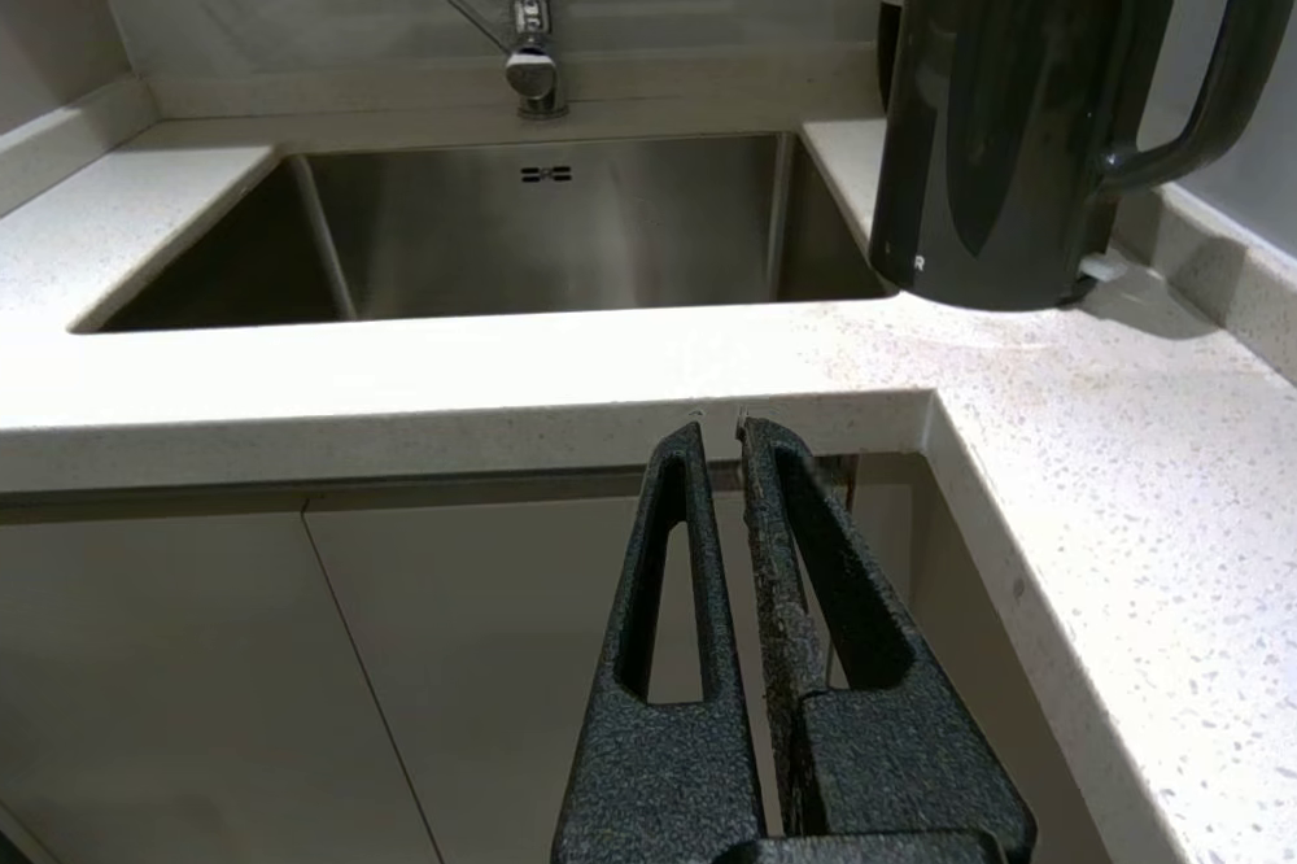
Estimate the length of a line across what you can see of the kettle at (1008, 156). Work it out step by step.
Actual size ≈ 16.7 cm
Opposite edges: (882, 156), (1221, 156)
Apparent size = 1221 − 882 = 339 px
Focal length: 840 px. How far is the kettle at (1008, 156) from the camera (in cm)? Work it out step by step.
Depth = focal length × actual size ÷ apparent size = 840 × 16.7 ÷ 339 = 41.4 cm
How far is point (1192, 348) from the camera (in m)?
0.430
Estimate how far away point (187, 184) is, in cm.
68.2
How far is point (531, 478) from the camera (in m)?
0.450
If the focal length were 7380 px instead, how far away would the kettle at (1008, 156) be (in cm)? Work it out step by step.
Depth = focal length × actual size ÷ apparent size = 7380 × 16.7 ÷ 339 = 363.6 cm
